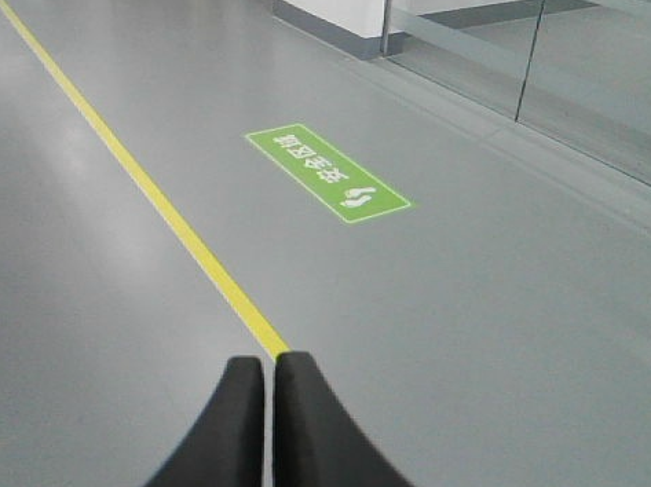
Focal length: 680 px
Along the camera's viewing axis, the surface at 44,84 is 113.8 inches out.
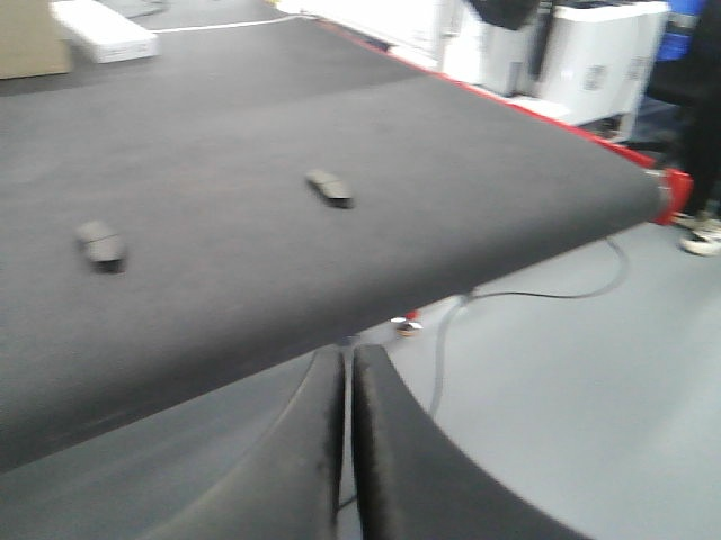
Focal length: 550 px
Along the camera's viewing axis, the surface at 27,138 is 36.8 inches out.
